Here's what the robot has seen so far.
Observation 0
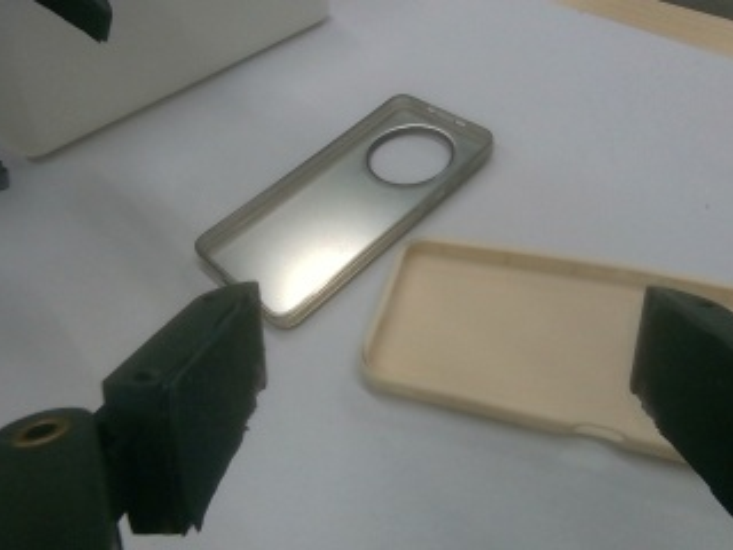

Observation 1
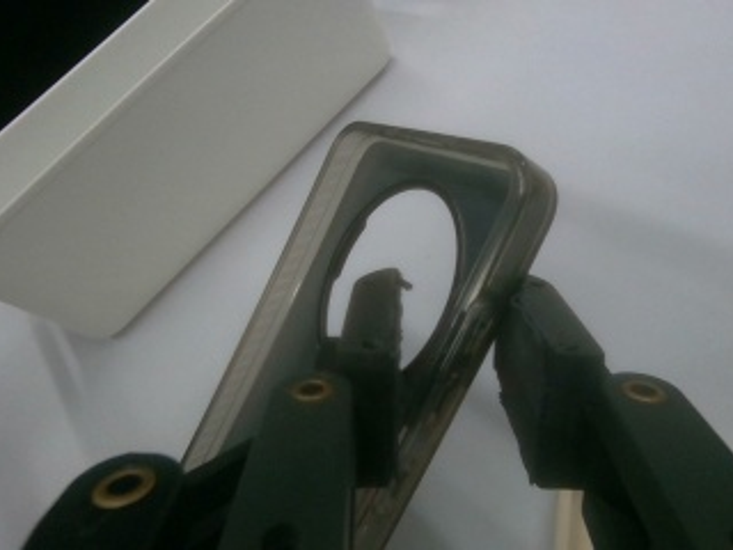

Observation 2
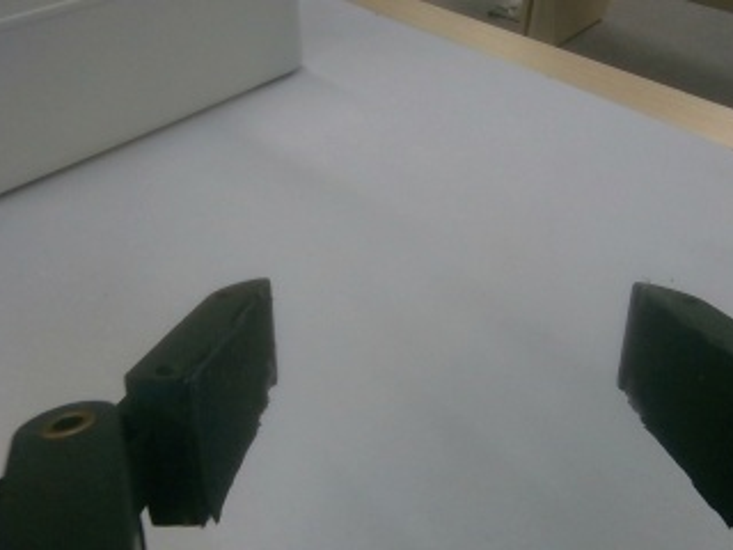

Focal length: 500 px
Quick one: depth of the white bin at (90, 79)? 321 mm.
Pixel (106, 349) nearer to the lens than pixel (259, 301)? No.
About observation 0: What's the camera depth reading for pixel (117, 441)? 67 mm.
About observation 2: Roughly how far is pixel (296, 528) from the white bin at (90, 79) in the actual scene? 293 mm.
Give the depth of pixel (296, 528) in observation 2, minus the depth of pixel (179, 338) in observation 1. -96 mm.
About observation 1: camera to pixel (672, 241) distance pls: 183 mm.
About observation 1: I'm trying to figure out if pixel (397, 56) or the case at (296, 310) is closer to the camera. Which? The case at (296, 310).
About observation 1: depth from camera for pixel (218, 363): 261 mm.
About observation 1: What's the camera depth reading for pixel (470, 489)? 172 mm.
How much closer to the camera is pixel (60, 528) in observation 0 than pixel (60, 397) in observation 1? 256 mm.
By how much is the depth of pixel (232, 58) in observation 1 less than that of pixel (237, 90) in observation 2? 124 mm.
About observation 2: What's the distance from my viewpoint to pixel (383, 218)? 296 mm.
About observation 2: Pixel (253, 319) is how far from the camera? 87 mm.
